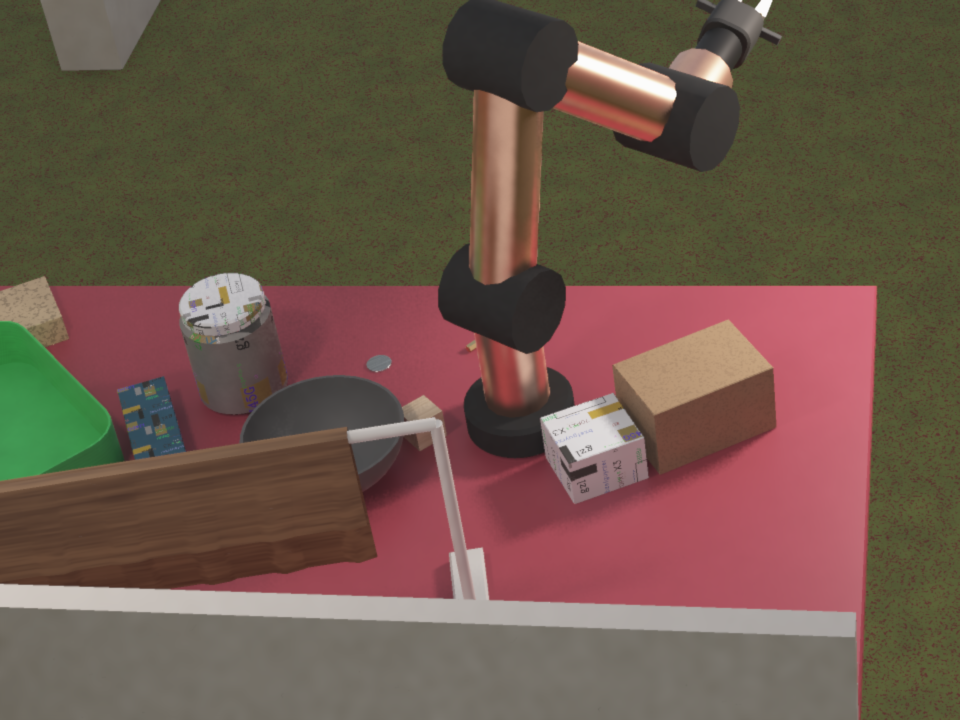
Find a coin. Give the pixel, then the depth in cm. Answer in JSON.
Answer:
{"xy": [379, 363], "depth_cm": 205.0}

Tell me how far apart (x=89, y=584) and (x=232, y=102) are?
7.659 feet

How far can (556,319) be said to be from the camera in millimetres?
1862

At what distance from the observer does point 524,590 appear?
178.7 cm

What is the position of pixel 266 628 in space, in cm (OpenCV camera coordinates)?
(-13.5, 16.9, 130.5)

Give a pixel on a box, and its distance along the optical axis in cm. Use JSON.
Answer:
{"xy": [697, 395], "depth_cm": 184.2}

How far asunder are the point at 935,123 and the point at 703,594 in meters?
2.016

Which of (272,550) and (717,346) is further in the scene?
(717,346)

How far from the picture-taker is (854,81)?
3716mm

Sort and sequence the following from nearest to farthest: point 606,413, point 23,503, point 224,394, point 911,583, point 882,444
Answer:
point 23,503
point 606,413
point 224,394
point 911,583
point 882,444

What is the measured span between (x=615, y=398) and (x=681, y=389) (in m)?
0.068

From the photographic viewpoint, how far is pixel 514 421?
6.253 feet

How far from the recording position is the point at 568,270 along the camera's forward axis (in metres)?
3.396

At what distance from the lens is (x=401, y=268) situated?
11.354 ft

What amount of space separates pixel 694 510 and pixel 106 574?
20.35 inches

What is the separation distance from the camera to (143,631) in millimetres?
1327

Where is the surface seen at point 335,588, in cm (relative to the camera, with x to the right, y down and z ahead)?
(-12.7, 20.1, 181.9)

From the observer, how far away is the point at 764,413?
74.29 inches

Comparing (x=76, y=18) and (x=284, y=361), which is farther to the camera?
(x=76, y=18)
